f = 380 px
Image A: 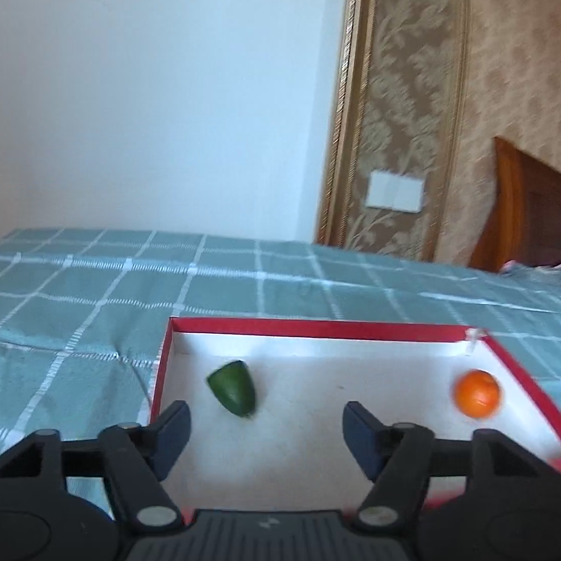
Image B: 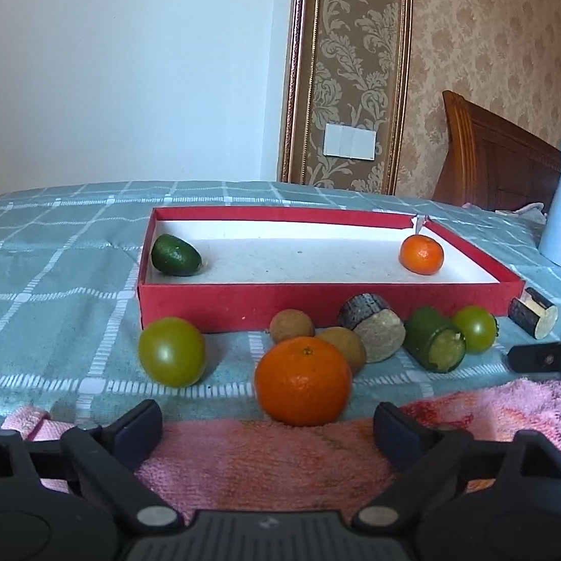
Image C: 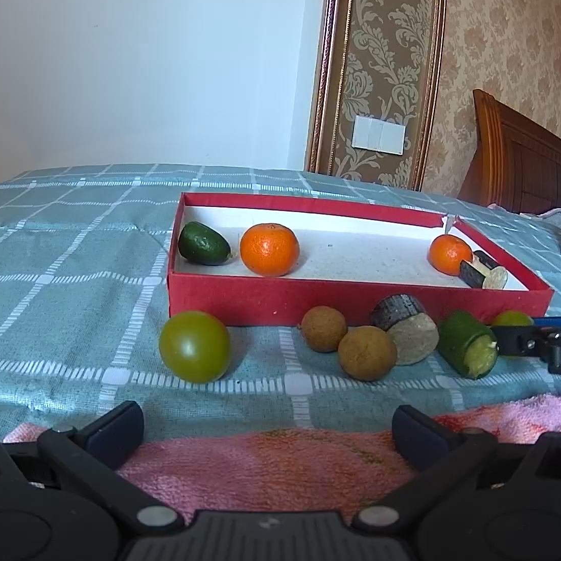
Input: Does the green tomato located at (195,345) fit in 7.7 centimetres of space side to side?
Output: Yes.
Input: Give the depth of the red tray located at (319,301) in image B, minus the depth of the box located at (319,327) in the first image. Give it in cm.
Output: -10.7
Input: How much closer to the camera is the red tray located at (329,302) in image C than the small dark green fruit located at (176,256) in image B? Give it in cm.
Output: 5.9
